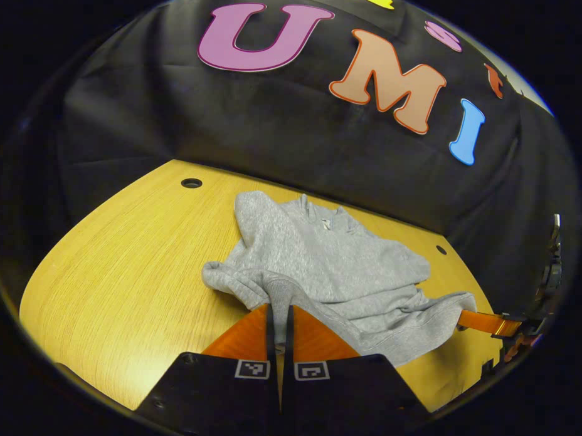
Operator: Which of the surface at (169,337) or the yellow wooden table near (133,282) is the shorter distance from the camera?
Robot: surface at (169,337)
Operator: Along the viewing direction, how far away is the grey sweatshirt near (322,257)? Report lengths in mm. Leave out the unit.
Robot: 325
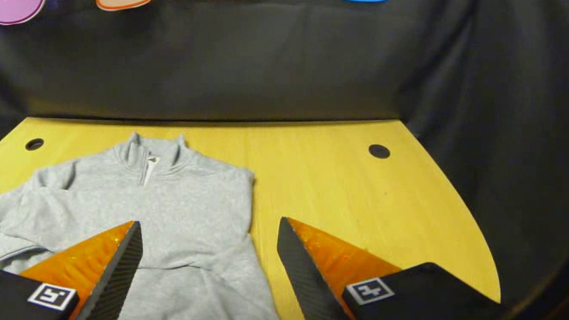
Operator: Which of the surface at (273,263) or the black cloth wall near (208,60) is the shorter distance from the camera?
Robot: surface at (273,263)
Operator: Along the viewing direction, how far away is the plain light wooden bench near (344,180)? Report lengths in mm. Leave out the unit.
Robot: 549
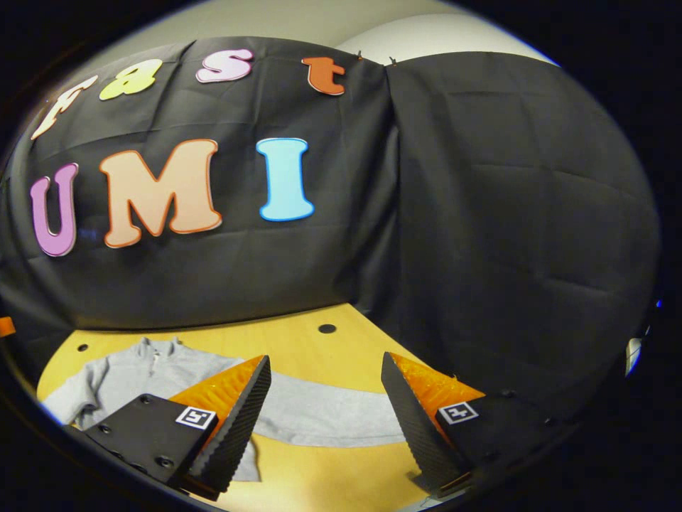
Operator: Which of the surface at (244,119) or the worktop near (308,349) is the shorter distance from the camera?
Robot: worktop near (308,349)
Operator: Along the viewing direction, how far away is the black cloth wall near (508,212)? Report lengths in mm. Leave out the unit.
Robot: 611
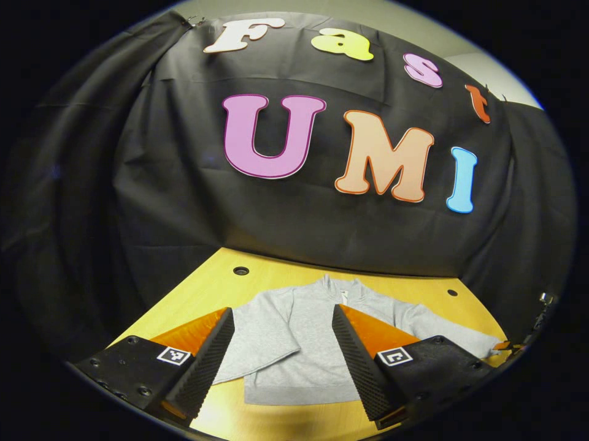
Operator: Which of the black cloth wall near (169,202) or the wooden counter near (200,300) is the shorter distance from the camera?
Robot: wooden counter
Operator: Along the viewing direction, how far away is the surface at (185,193)? Report lengths in mm. Leave out the unit.
Robot: 596
